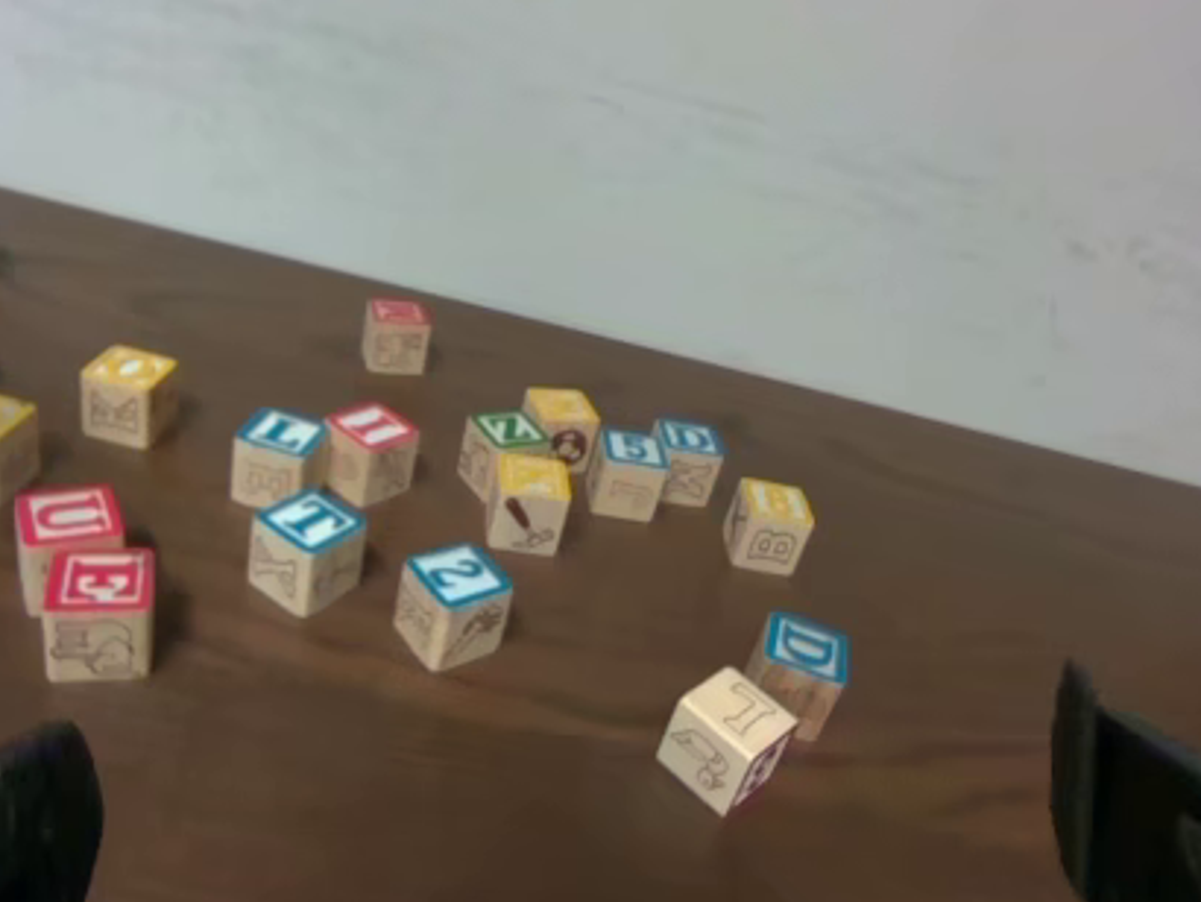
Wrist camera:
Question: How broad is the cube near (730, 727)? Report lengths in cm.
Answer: Around 3.9cm

